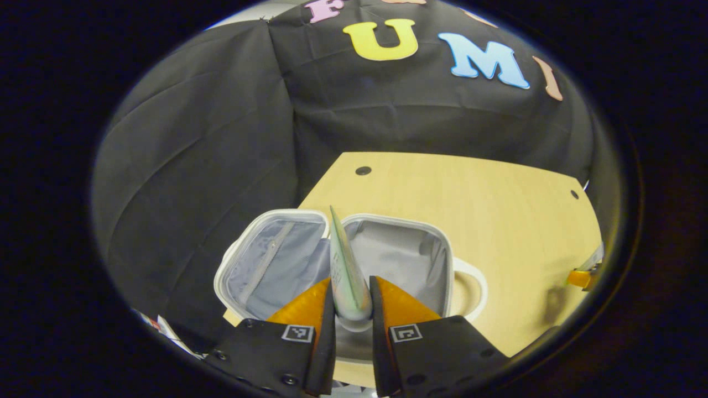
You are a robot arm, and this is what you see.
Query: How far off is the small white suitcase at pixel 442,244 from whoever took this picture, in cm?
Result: 29.2 cm
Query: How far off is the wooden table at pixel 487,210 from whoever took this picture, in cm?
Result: 40.7 cm
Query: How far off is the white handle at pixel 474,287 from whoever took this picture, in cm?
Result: 27.1 cm
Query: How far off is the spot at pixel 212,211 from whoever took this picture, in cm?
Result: 64.1 cm
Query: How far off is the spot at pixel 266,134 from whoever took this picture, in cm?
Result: 90.0 cm
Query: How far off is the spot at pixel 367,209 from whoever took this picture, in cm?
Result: 52.0 cm
